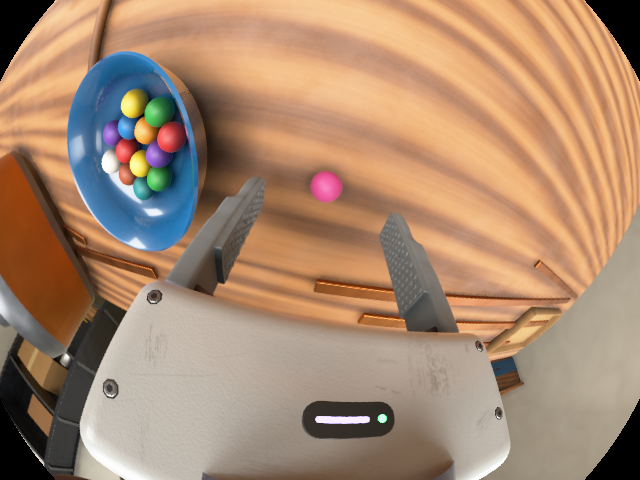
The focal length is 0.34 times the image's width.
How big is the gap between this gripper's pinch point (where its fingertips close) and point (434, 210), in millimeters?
94

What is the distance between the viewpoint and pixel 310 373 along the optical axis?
0.037 metres

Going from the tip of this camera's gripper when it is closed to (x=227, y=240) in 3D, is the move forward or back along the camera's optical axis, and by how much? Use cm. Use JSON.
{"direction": "back", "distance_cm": 6.5}

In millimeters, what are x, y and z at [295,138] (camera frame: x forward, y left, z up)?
(134, 17, 69)

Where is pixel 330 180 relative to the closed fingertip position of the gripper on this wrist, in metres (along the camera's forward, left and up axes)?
(-0.010, -0.002, 0.015)

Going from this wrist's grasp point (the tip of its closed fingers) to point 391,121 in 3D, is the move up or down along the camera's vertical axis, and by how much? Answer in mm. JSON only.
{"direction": "up", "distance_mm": 56}

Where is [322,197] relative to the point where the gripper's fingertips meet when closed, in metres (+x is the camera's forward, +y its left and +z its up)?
(-0.006, 0.003, 0.005)

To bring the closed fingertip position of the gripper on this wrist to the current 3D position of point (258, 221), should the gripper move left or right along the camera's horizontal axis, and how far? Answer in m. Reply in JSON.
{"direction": "left", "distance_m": 0.056}

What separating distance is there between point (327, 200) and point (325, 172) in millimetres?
19

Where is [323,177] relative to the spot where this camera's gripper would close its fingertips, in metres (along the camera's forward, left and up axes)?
(-0.010, 0.002, 0.017)

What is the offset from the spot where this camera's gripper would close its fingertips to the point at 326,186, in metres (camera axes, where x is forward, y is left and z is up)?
(-0.011, 0.000, 0.011)

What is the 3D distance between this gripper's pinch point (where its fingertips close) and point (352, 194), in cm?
2.7

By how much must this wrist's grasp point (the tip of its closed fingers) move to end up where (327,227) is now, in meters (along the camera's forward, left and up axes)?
(0.033, -0.002, -0.013)

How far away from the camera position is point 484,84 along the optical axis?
0.094 meters

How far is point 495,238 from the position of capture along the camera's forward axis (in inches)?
6.94

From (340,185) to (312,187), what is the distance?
0.061 feet

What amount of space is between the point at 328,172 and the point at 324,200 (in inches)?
0.74

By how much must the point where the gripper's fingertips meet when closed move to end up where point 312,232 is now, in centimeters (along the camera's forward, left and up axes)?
(3.7, 1.1, -1.7)

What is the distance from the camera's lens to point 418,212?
0.540ft

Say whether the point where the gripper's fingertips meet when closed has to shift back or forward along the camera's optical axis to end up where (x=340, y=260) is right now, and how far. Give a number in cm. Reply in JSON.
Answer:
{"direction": "forward", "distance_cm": 5.5}
